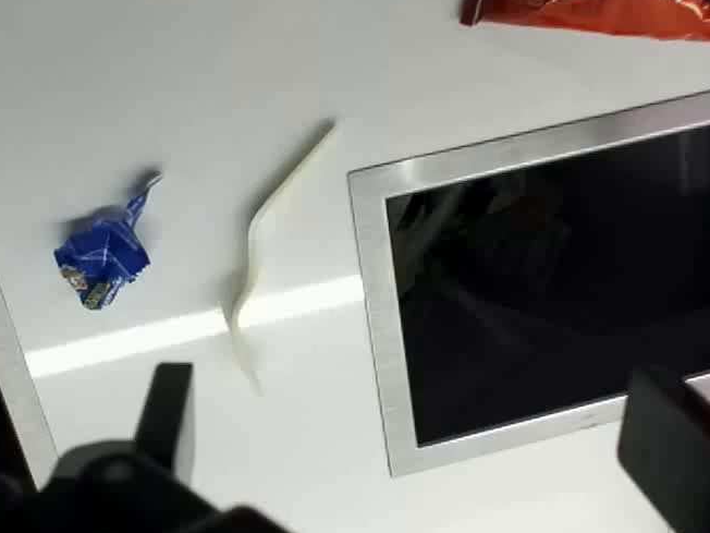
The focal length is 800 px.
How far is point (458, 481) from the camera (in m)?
0.485
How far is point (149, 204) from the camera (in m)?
0.394
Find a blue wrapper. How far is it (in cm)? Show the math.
Location: (103, 257)
Opposite edges: (98, 214), (144, 267)
Span in the image = √((144 − 98)² + (267 − 214)²) = 70 px
Physical span ≈ 3.4 cm
Depth = focal length × physical span ÷ span in the image = 800 × 3.4 ÷ 70 = 38.9 cm
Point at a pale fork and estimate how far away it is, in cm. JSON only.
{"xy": [254, 234], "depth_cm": 40.0}
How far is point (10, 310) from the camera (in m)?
0.402
